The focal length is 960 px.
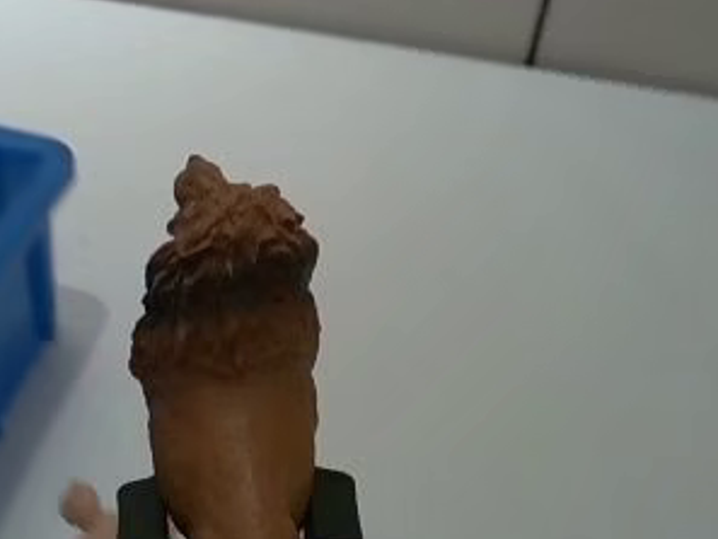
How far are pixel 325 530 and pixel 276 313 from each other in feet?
0.120

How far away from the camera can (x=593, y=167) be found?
46.2 cm

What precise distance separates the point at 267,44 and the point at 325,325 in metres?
0.220

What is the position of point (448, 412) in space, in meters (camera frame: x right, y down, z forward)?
(0.029, 0.049, 0.333)

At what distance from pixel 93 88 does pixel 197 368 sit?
338mm

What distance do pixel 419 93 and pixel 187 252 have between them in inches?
13.99

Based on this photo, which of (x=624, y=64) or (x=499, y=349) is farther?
(x=624, y=64)

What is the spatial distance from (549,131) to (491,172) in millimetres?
52

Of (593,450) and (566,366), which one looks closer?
(593,450)

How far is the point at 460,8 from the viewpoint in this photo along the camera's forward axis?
0.524 meters

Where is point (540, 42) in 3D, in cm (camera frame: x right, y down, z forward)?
(9.5, -12.2, 53.0)

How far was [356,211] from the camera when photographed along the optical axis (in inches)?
16.24

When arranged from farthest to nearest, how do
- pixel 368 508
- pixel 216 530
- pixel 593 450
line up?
pixel 593 450 → pixel 368 508 → pixel 216 530

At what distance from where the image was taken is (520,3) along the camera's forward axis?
0.518m

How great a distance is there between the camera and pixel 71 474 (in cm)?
28.7

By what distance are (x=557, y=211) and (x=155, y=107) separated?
0.633 feet

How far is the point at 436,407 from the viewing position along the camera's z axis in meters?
0.334

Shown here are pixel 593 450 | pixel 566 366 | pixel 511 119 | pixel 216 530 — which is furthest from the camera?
pixel 511 119

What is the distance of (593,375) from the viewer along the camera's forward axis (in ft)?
1.169

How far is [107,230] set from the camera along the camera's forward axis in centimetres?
38.2

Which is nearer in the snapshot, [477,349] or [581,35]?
[477,349]

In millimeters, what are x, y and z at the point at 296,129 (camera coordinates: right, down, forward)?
(-31, -67, 458)

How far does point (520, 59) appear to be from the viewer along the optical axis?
1.761 ft
